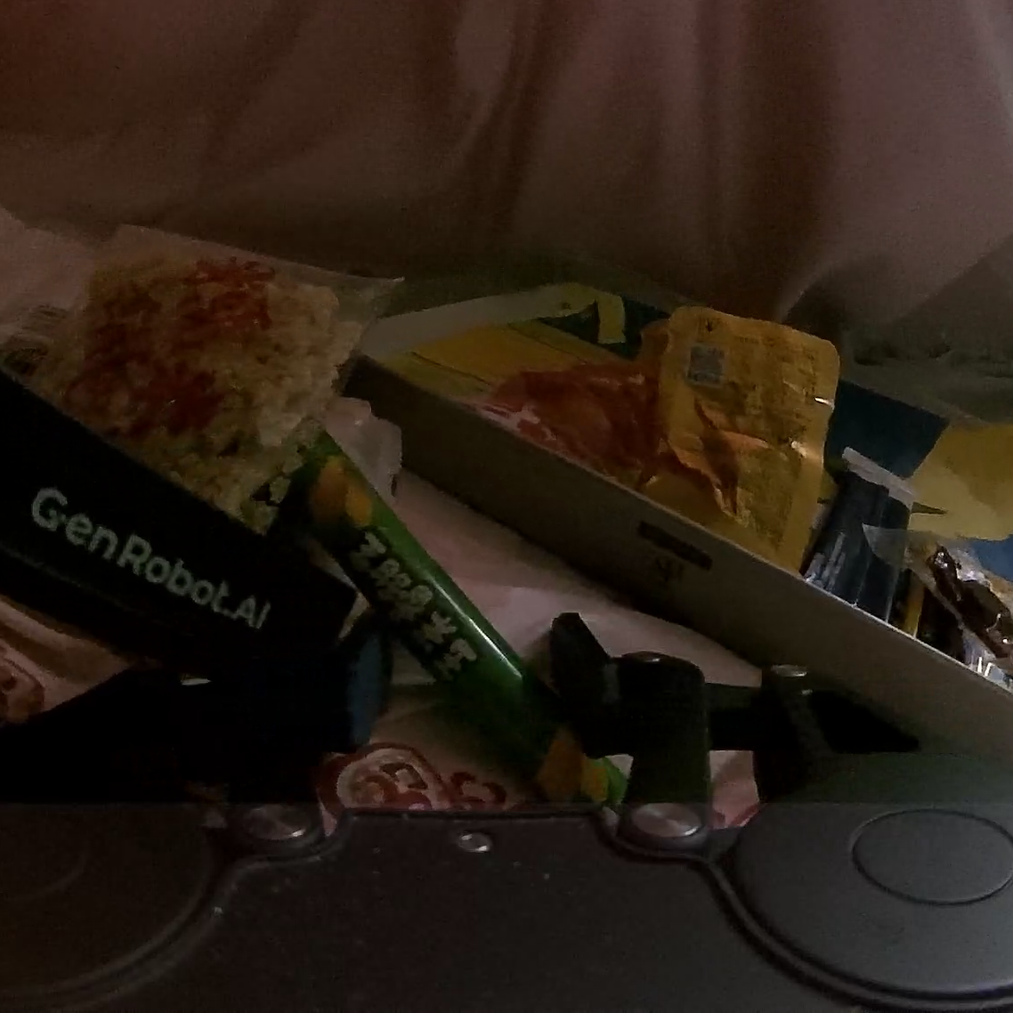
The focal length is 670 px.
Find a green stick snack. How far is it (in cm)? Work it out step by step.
Location: (343, 513)
Endpoints: (419, 660), (477, 610)
Size in pixels = √((477 − 419)² + (660 − 610)²) = 77 px
Real size ≈ 1.7 cm
Depth = focal length × real size / size in pixels = 670 × 1.7 / 77 = 14.8 cm
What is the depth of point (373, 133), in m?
0.39
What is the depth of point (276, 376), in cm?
14.1
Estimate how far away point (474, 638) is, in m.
0.14
